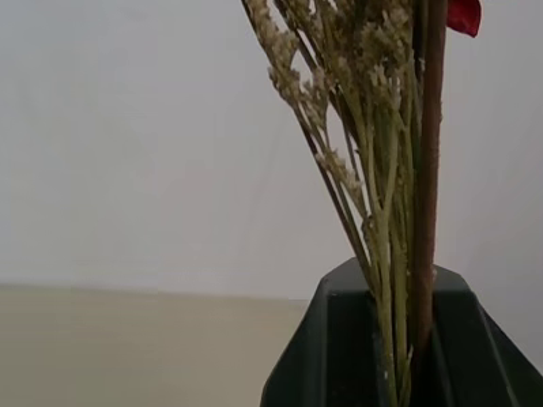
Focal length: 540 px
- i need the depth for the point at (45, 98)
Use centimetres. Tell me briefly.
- From the viewpoint of this photo, the point at (45, 98) is 47.2 cm away.
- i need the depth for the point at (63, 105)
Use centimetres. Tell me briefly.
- From the viewpoint of this photo, the point at (63, 105) is 48.0 cm away.
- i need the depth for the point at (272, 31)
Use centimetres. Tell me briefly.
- From the viewpoint of this photo, the point at (272, 31) is 8.4 cm away.
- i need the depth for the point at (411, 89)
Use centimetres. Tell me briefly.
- From the viewpoint of this photo, the point at (411, 89) is 7.1 cm away.
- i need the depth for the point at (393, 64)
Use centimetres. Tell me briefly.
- From the viewpoint of this photo, the point at (393, 64) is 7.2 cm away.
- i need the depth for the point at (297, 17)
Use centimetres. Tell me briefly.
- From the viewpoint of this photo, the point at (297, 17) is 8.1 cm away.
